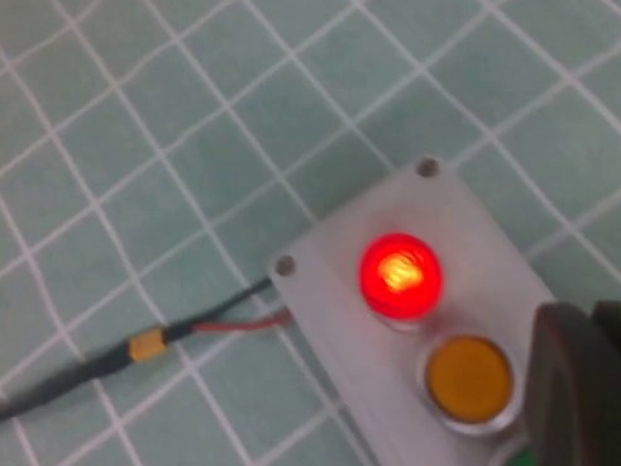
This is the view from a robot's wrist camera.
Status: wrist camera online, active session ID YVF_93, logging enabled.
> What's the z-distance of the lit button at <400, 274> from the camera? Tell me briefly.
Maybe 24.3 centimeters.
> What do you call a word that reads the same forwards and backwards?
A palindrome
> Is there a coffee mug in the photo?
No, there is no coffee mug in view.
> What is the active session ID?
The active session ID is YVF_93.
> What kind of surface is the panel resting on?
A pale green surface with a white grid
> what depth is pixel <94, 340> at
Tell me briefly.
Looks like 34.9 centimeters.
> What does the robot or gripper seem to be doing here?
It seems to be reaching toward a panel of coloured lights or buttons, perhaps to press one.
